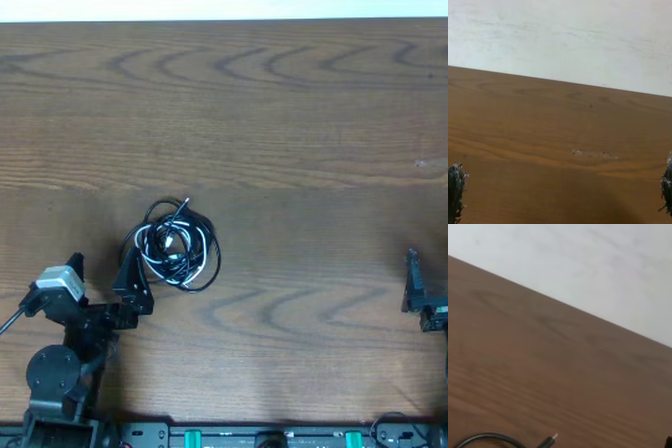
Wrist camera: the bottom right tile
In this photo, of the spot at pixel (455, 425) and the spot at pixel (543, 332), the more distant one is the spot at pixel (543, 332).
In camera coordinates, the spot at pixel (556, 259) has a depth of 24 inches.
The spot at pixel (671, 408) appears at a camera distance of 21 inches.
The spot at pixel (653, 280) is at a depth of 26 inches.
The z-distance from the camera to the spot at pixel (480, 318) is 18 inches.
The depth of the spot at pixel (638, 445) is 16 inches.
